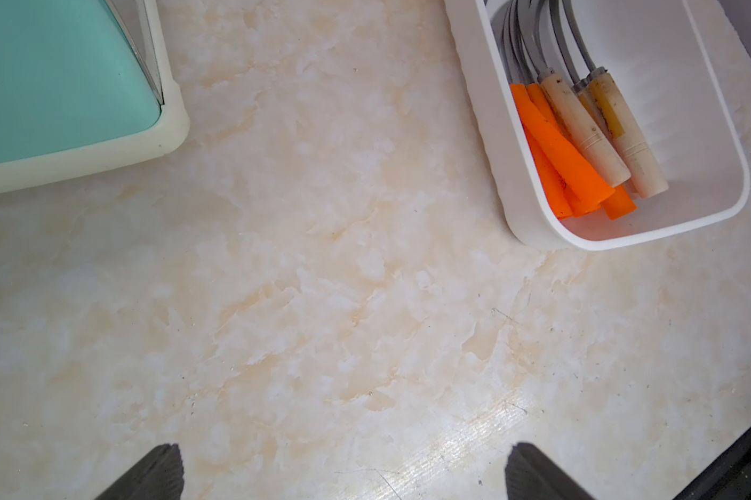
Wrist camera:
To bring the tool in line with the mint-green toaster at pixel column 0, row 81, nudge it left.
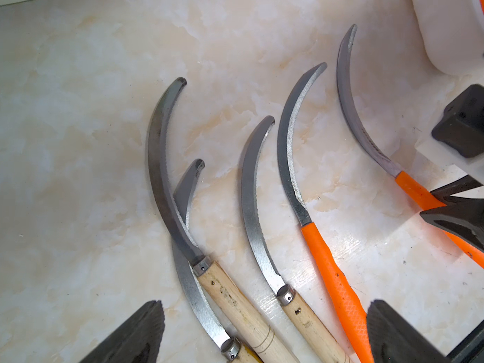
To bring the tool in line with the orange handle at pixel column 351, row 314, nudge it right.
